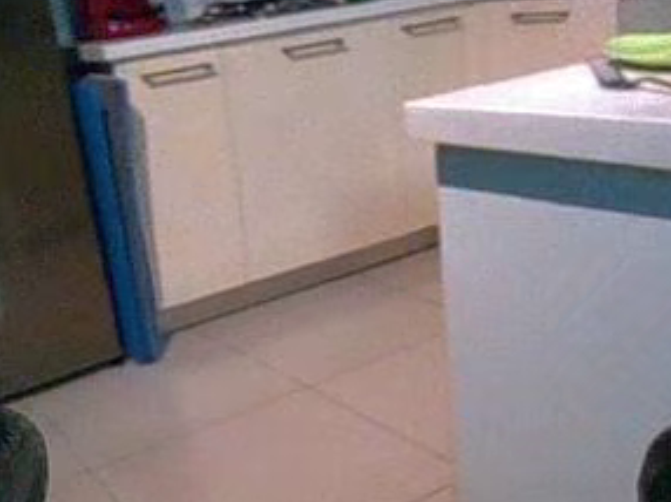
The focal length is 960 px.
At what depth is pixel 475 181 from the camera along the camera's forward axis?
81.6 cm

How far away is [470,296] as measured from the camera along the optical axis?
33.68 inches

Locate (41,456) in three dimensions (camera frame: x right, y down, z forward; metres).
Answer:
(-0.031, 0.022, 0.098)

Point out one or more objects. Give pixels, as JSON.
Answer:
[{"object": "blue panel", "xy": [111, 212]}]

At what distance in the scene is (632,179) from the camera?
2.281 ft

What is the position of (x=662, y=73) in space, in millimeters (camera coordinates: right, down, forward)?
(266, -142, 826)

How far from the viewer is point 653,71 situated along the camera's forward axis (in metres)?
0.842

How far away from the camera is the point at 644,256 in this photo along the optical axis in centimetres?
70.5

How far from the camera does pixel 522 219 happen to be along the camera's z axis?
787 millimetres

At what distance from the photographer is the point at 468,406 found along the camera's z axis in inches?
35.21

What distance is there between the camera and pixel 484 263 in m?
0.833
